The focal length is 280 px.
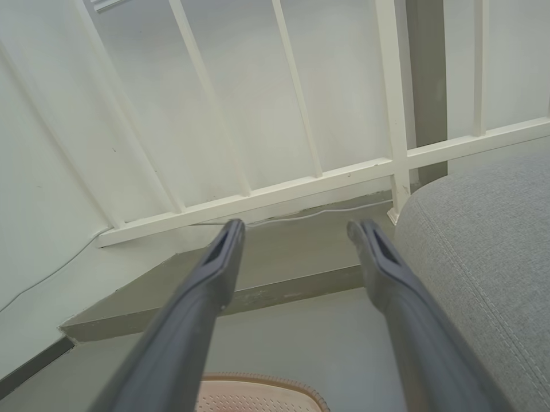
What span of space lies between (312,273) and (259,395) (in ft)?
0.995

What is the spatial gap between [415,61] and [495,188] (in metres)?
0.641

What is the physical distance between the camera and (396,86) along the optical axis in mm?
603

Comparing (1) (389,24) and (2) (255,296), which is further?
(2) (255,296)

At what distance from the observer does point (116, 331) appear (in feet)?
2.622

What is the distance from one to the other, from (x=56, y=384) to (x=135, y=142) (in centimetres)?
67.5

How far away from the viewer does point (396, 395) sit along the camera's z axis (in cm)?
45.9

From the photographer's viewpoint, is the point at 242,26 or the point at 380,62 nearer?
the point at 380,62

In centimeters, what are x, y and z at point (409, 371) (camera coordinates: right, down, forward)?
(3.1, 3.8, 6.2)

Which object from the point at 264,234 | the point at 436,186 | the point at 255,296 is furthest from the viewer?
the point at 264,234

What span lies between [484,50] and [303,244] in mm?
623

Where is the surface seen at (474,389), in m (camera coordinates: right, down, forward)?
(0.038, 0.035, 0.050)

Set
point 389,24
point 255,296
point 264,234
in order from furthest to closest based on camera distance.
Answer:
point 264,234 → point 255,296 → point 389,24

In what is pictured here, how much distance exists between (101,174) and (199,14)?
1.697 ft

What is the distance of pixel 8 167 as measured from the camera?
2.190 feet

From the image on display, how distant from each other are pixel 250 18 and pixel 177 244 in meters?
0.738

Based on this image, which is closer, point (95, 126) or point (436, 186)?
point (436, 186)

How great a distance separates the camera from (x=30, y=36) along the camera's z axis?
2.144ft

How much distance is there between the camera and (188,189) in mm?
976

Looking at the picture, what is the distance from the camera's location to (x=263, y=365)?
590 millimetres

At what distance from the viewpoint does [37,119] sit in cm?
68.5

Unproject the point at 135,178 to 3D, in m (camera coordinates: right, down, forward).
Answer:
(-0.418, -0.081, 0.859)

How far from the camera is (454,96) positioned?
77.7cm
